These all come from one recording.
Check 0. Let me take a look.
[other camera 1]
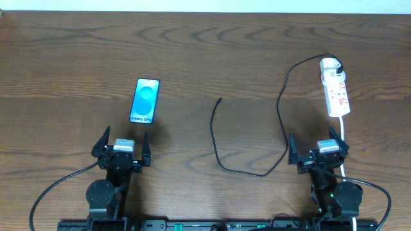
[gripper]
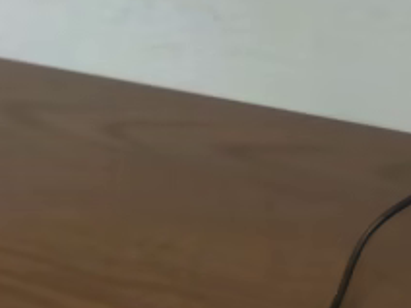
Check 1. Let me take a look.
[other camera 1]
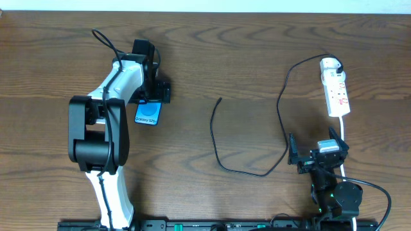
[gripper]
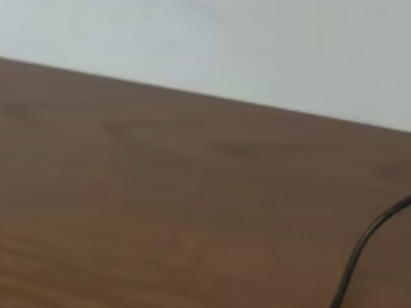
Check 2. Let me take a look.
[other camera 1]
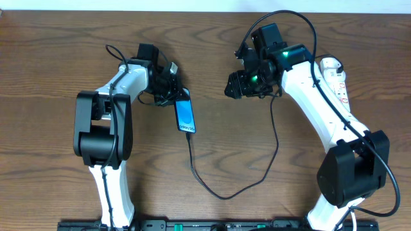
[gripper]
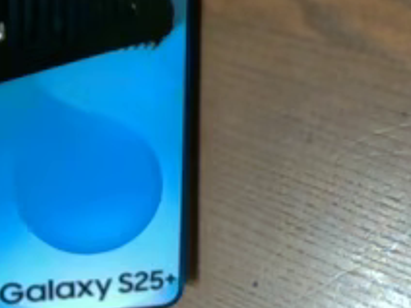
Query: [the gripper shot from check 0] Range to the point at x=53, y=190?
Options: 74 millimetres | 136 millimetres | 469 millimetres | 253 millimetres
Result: 469 millimetres
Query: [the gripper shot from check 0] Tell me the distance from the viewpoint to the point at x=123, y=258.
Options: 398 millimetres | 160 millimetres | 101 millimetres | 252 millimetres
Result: 398 millimetres
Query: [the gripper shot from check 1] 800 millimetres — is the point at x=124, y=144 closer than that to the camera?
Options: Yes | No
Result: Yes
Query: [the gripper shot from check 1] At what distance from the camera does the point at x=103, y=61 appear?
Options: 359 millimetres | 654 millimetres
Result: 654 millimetres
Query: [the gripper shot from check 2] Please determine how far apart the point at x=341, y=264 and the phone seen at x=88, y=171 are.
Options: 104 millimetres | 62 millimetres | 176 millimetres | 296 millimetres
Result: 104 millimetres
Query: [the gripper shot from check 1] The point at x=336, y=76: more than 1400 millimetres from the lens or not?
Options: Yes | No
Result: No
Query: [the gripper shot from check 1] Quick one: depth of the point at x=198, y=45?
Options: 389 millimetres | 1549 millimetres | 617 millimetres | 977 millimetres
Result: 617 millimetres
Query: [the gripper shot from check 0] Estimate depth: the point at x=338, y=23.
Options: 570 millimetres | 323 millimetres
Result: 570 millimetres
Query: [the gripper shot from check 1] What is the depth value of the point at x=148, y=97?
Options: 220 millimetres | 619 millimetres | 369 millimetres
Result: 619 millimetres
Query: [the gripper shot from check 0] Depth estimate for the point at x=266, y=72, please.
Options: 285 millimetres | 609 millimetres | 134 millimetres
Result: 609 millimetres
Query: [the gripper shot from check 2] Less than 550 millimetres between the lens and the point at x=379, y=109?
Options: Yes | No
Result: Yes
